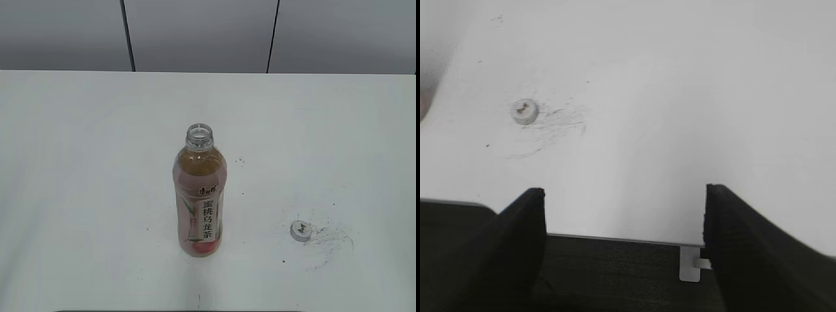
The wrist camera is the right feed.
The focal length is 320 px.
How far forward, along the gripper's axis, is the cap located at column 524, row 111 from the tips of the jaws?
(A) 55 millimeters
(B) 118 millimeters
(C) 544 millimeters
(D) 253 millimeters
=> (D)
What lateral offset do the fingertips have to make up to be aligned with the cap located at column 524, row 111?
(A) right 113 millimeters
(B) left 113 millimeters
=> (B)
